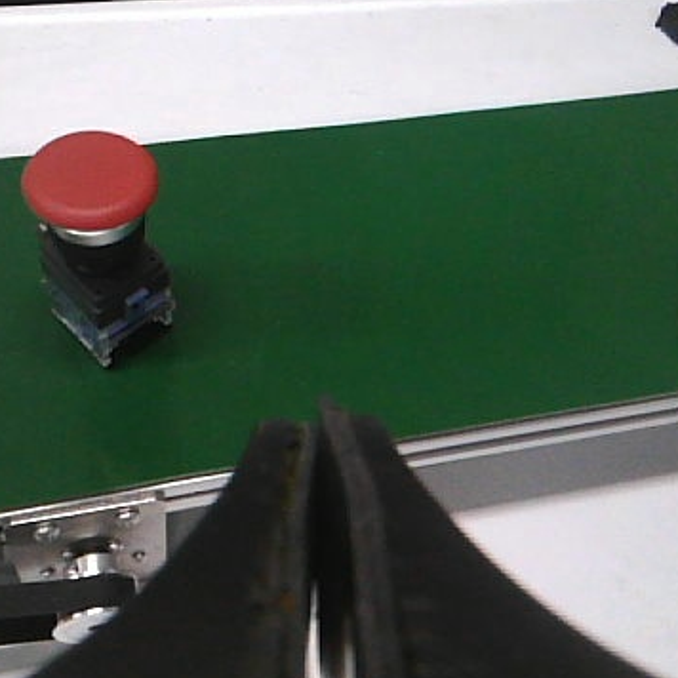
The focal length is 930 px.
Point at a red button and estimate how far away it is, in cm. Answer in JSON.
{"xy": [92, 179], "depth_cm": 26.3}
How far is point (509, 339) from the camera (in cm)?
33.7
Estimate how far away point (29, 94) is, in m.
0.49
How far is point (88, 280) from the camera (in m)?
0.29
